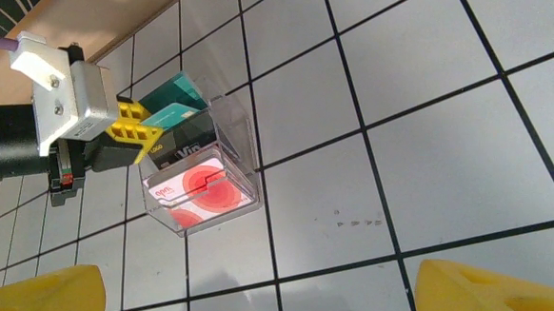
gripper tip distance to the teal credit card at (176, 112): 260 millimeters
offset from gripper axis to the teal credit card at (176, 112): left 68 millimeters / down 52 millimeters
